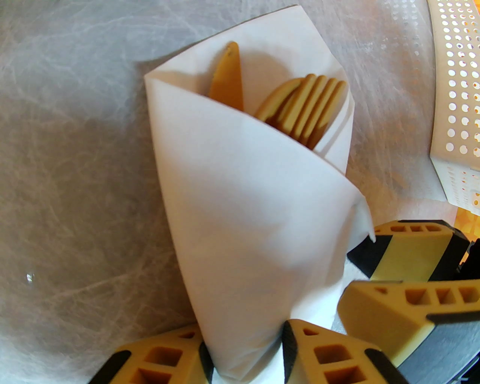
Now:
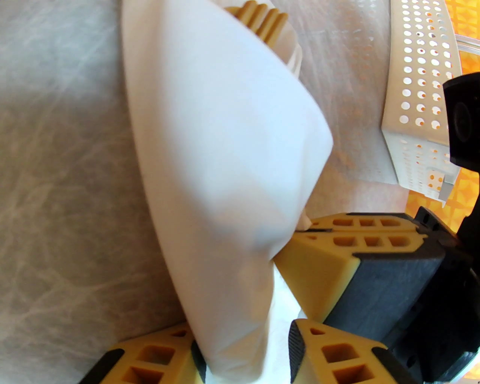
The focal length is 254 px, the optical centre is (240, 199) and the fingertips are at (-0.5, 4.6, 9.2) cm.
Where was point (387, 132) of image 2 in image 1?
[435, 159]
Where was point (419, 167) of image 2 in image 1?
[464, 189]
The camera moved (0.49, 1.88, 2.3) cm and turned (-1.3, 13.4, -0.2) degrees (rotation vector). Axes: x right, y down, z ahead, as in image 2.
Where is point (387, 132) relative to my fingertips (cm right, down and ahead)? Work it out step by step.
Match in image 1: (435, 159)
Lens distortion: too large to triangulate
Depth by eye ≈ 19.0 cm
Right of the camera ≈ 13.1 cm
Down from the camera ≈ -6.0 cm
From the fingertips = (right, down, depth) − fingertips = (13.1, -6.0, 19.0) − (-0.5, 4.6, 9.2) = (13.6, -10.6, 9.8) cm
Is that point where the fingertips would close? no
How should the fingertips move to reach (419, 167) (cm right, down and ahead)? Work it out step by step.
Match in image 1: (464, 189)
Lens distortion: too large to triangulate
Depth by eye ≈ 21.1 cm
Right of the camera ≈ 18.8 cm
Down from the camera ≈ -3.4 cm
From the fingertips = (right, down, depth) − fingertips = (18.8, -3.4, 21.1) − (-0.5, 4.6, 9.2) = (19.3, -8.0, 11.9) cm
Is that point where the fingertips would close? no
